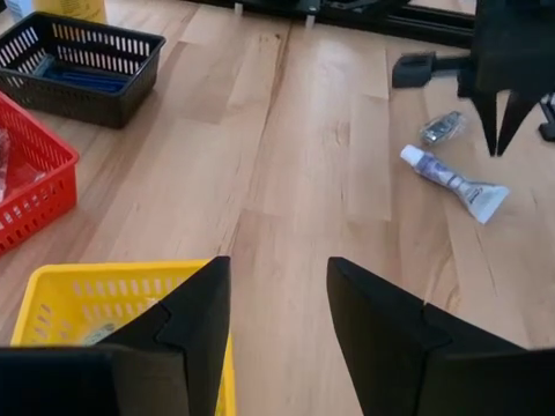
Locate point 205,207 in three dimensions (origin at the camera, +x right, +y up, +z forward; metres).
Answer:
(-0.063, 0.000, 0.321)

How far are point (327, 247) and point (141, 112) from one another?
239mm

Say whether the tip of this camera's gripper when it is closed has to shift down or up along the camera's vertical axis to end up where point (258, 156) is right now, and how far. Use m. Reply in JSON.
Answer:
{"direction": "up", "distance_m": 0.071}

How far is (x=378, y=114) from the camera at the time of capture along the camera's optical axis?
440 millimetres

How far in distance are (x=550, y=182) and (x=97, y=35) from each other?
1.656ft

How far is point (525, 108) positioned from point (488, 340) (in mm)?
334

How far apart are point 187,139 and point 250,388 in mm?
239

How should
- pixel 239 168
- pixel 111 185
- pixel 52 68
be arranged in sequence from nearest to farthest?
pixel 111 185 → pixel 239 168 → pixel 52 68

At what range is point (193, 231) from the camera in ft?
0.997

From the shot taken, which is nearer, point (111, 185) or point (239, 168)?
point (111, 185)

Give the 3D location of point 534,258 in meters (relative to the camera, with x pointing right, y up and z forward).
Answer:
(0.221, -0.044, 0.340)

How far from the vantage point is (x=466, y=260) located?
327mm

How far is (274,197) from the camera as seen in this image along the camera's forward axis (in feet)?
1.114

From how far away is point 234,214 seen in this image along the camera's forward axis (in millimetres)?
320

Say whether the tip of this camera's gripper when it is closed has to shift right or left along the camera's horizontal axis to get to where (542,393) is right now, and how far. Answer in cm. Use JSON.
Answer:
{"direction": "right", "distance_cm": 2.6}

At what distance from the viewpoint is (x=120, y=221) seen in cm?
29.9

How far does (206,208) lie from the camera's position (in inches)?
12.62

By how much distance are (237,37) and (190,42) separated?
0.216 ft

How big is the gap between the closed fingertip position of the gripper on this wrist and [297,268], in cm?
19.0

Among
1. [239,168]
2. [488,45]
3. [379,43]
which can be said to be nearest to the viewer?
[488,45]

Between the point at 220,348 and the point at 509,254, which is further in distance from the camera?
the point at 509,254

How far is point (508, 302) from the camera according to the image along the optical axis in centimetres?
30.7

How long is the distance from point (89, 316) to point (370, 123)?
0.340 metres

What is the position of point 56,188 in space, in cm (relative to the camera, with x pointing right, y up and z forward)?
(-16.7, 1.4, 26.7)

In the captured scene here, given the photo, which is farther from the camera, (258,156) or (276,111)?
(276,111)

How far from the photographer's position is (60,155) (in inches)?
10.85

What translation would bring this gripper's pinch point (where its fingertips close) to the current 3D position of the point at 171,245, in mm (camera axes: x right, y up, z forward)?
(-86, -10, 182)
